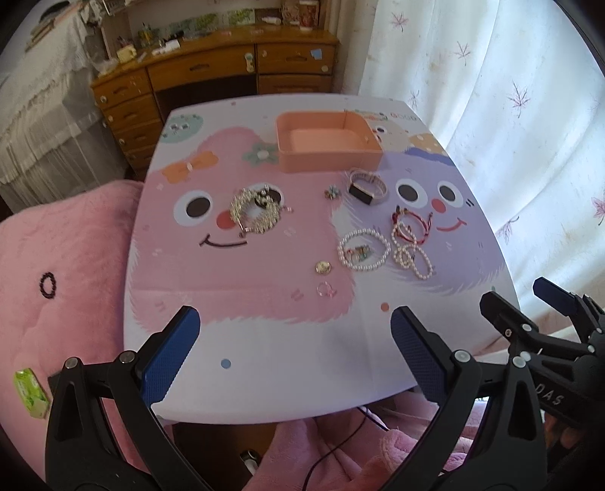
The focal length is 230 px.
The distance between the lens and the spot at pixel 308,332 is 29.8 cm.
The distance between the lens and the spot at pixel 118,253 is 52.1 cm.
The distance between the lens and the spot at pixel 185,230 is 36.0 cm.
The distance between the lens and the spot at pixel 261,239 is 36.1 cm.
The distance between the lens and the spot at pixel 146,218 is 36.7 cm.
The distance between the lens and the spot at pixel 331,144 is 47.3 cm.
